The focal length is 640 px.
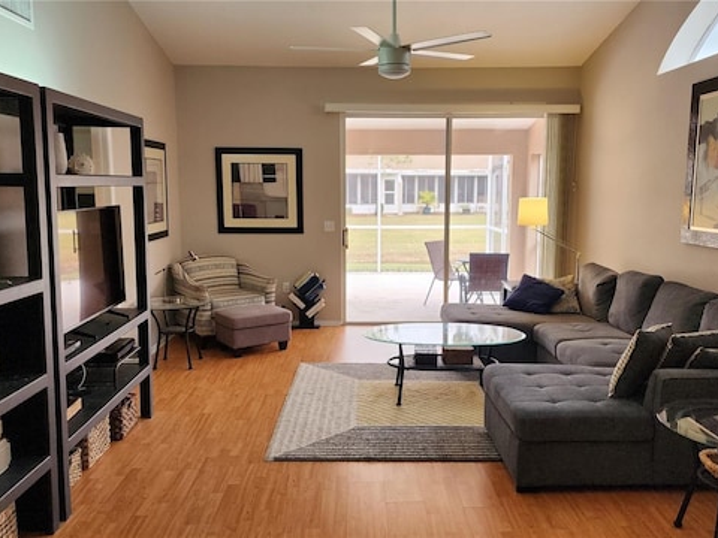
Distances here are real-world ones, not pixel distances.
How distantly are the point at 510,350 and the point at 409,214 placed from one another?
2357 mm

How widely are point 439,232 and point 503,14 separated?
2.40 meters

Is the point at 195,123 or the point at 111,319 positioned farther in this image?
the point at 195,123

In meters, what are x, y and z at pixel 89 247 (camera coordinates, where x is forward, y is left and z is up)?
(3.54, 1.47, 0.12)

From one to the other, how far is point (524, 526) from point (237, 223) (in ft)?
15.9

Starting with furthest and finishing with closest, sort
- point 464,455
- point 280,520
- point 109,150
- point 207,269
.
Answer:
point 207,269 → point 109,150 → point 464,455 → point 280,520

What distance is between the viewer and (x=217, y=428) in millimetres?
4037

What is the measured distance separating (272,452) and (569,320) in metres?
2.80

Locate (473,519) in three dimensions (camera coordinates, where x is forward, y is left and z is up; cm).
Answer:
(290, -52, -114)

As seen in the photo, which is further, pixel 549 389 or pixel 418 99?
pixel 418 99

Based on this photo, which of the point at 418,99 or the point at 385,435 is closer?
the point at 385,435

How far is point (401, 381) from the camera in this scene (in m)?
4.50

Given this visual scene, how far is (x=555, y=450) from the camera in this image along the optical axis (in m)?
3.09

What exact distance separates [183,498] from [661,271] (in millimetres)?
3874

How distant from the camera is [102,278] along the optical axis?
3719 mm

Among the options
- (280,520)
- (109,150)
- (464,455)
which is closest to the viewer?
(280,520)

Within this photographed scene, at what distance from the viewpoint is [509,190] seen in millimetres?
7084

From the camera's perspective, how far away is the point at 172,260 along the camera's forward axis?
649 cm

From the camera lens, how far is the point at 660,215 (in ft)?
16.4

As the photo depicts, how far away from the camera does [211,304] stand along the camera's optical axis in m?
6.06

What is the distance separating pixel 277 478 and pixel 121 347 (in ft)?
4.15

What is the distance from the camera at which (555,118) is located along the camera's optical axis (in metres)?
6.70

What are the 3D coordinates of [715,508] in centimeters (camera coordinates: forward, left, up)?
(295, -167, -113)
